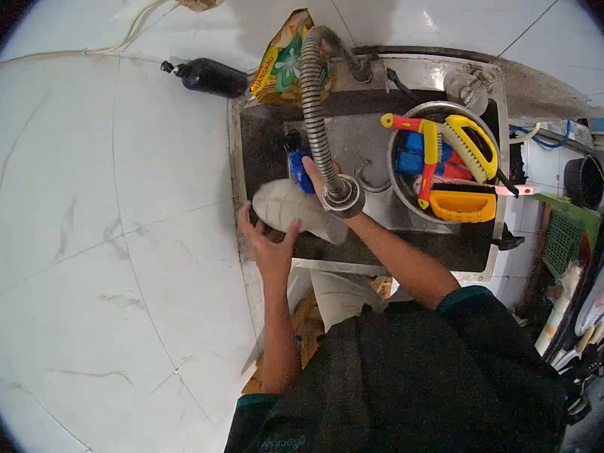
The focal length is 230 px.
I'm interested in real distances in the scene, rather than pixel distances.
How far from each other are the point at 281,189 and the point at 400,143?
230mm

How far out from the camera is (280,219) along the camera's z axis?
16.64 inches

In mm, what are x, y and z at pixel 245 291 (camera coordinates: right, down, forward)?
(-161, 183, 624)

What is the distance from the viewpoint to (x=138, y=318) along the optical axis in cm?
31.5

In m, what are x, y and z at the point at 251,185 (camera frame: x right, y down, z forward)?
(-0.120, -0.098, 0.538)

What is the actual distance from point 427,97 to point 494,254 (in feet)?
1.124

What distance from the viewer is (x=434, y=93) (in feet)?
1.088

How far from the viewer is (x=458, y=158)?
0.328 m

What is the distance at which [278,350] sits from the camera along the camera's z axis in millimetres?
374

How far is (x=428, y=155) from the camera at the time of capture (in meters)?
0.335

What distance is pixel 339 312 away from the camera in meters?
0.535

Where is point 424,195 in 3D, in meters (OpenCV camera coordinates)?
(0.206, -0.054, 0.350)

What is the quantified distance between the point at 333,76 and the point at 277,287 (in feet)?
1.331

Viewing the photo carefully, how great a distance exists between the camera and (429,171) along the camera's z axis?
0.336m

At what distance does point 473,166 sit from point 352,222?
0.759 feet

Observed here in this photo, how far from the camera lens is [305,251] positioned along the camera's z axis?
26.51 inches
